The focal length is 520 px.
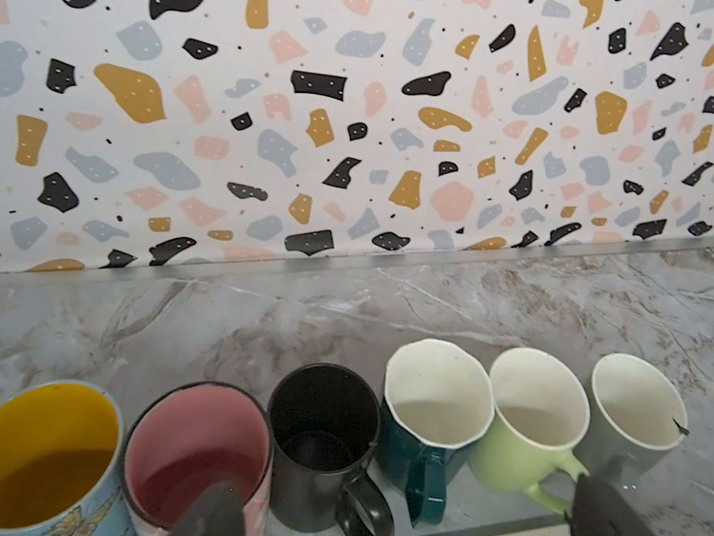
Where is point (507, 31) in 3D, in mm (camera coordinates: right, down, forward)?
(149, -217, 485)

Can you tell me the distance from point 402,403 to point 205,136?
294 millimetres

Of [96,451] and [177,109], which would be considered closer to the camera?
[96,451]

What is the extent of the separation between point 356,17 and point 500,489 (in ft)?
1.32

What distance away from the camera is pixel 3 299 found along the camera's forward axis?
0.54 m

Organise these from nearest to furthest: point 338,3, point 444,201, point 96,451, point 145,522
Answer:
point 145,522, point 96,451, point 338,3, point 444,201

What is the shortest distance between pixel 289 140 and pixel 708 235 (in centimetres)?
67.9

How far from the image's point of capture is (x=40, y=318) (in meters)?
0.53

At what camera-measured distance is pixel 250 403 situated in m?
0.37

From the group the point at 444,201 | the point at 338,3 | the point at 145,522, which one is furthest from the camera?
the point at 444,201

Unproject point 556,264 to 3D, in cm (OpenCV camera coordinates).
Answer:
(26.4, -0.5, 66.8)

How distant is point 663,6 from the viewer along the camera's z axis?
49.2cm

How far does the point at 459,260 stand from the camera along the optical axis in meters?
0.66

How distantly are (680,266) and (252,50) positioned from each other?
0.62 meters

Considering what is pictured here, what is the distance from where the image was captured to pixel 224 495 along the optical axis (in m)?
0.10

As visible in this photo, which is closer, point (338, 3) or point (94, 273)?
point (338, 3)

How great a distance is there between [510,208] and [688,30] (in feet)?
0.90

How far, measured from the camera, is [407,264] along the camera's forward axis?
64.4 centimetres

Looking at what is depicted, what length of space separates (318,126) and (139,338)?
0.832 ft

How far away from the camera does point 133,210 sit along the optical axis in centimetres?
55.4

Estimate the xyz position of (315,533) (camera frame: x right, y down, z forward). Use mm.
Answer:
(-29, 190, 434)

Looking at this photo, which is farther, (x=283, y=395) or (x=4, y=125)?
(x=4, y=125)

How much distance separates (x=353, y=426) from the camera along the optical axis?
1.441 feet
